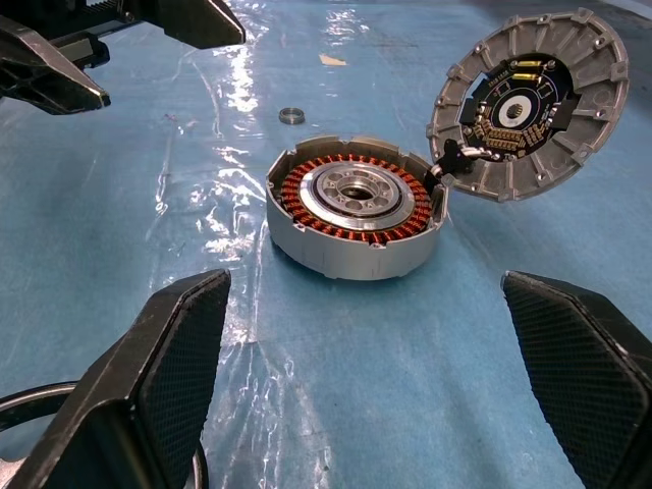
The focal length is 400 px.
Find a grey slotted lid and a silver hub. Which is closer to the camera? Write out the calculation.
Grey slotted lid: at (576, 38), depth ≈ 17.1 cm
Silver hub: at (351, 196), depth ≈ 20.6 cm
Comparison: 17.1 < 20.6
Answer: grey slotted lid
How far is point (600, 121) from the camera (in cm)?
16.3
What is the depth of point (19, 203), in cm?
22.2
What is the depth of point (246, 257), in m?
0.205
